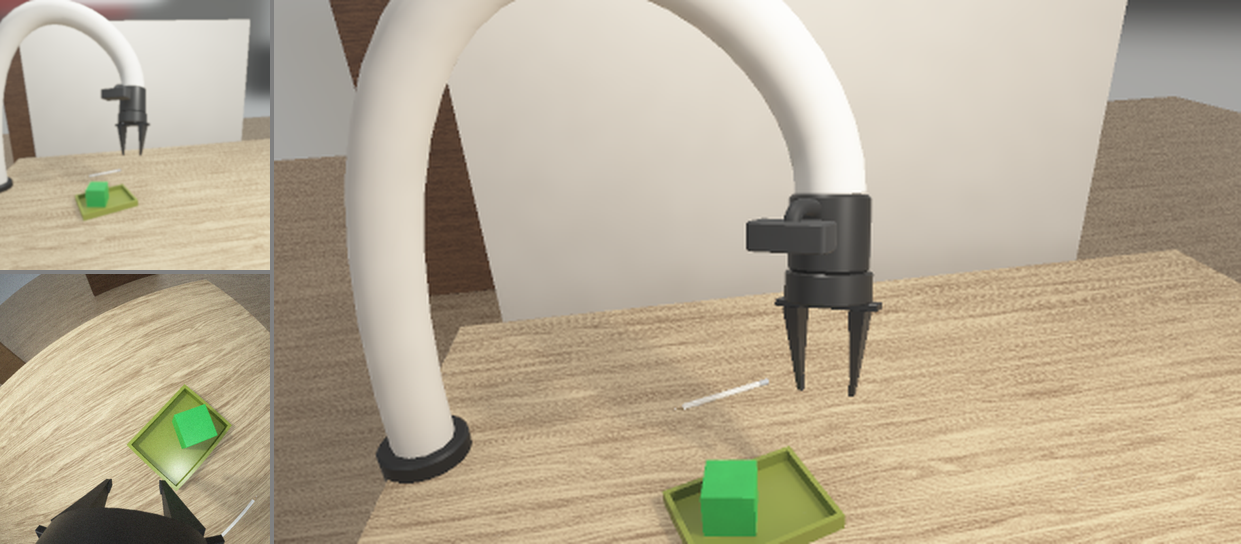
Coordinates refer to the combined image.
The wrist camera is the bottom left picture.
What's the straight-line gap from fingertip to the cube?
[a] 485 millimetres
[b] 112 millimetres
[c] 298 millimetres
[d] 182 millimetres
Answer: b
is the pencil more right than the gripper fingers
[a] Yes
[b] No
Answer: a
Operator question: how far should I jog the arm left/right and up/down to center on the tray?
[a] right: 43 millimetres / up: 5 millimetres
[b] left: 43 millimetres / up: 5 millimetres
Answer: a
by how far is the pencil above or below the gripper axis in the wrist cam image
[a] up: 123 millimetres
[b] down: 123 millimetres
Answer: b
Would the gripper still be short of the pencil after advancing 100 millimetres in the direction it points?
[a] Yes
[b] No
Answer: b
